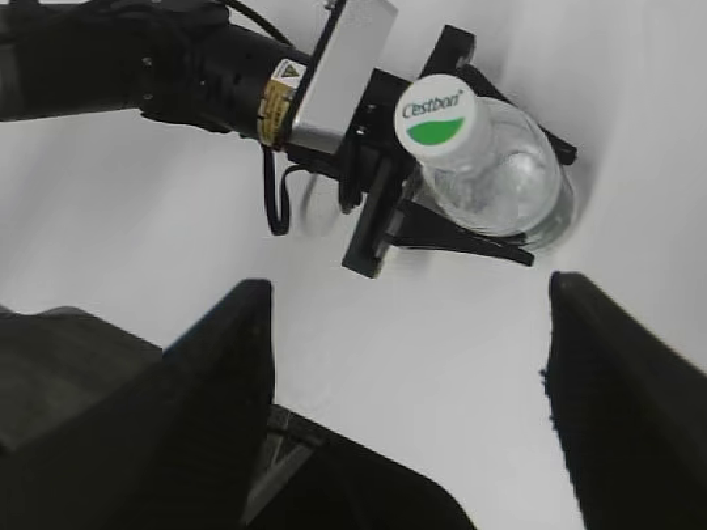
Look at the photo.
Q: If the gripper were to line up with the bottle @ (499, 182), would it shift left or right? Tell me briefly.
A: Right.
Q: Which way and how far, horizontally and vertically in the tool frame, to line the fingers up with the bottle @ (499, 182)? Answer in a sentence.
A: Move the gripper 3.9 centimetres to the right and 3.2 centimetres down.
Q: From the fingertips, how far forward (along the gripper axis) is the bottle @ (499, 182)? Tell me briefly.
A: That'd be 14.0 centimetres.
